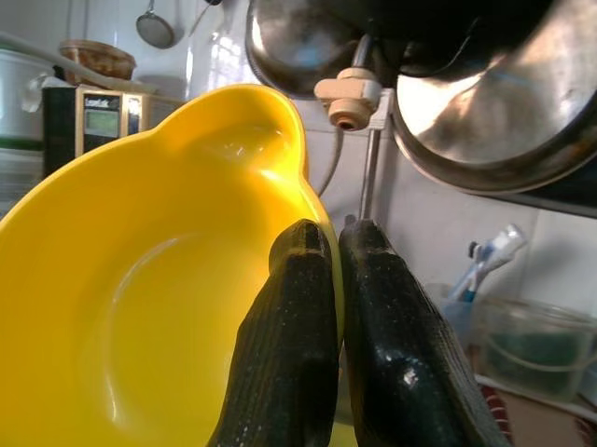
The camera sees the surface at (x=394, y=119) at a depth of 20.3 inches.
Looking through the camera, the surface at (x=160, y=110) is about 20.2 inches away.
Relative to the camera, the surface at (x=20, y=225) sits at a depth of 4.7 inches.
